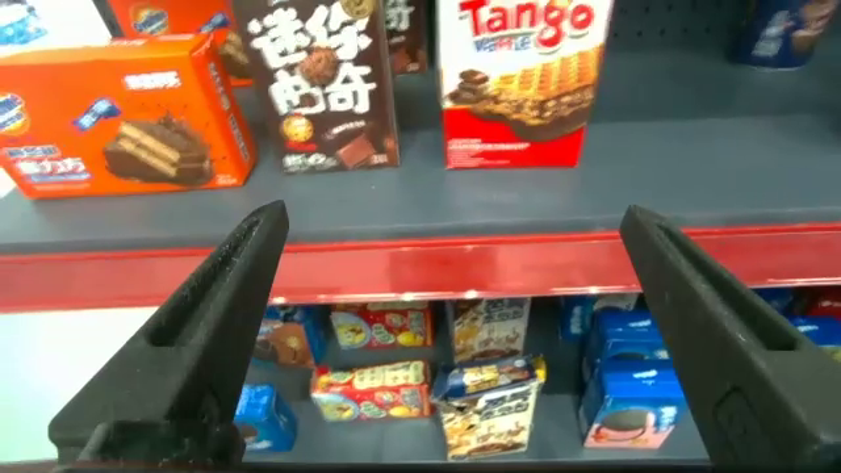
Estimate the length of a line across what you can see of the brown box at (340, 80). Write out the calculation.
Actual span ≈ 8.9 cm
Edges: (255, 89), (391, 76)
Apparent span = √((391 − 255)² + (89 − 76)²) = 137 px
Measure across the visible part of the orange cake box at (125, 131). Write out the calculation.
Actual span ≈ 10.3 cm
Edges: (119, 40), (130, 192)
Apparent span = √((130 − 119)² + (192 − 40)²) = 152 px
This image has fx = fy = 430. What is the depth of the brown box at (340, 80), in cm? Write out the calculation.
Distance = focal length × actual span ÷ apparent span = 430 × 8.9 ÷ 137 = 27.9 cm
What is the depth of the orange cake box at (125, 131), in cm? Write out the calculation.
Distance = focal length × actual span ÷ apparent span = 430 × 10.3 ÷ 152 = 29.1 cm
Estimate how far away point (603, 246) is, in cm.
26.1
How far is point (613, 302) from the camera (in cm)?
56.9
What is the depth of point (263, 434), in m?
0.522
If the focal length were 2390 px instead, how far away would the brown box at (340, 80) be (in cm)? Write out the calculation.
Distance = focal length × actual span ÷ apparent span = 2390 × 8.9 ÷ 137 = 155.3 cm
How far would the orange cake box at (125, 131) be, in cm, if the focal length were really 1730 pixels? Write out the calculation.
Distance = focal length × actual span ÷ apparent span = 1730 × 10.3 ÷ 152 = 117.2 cm
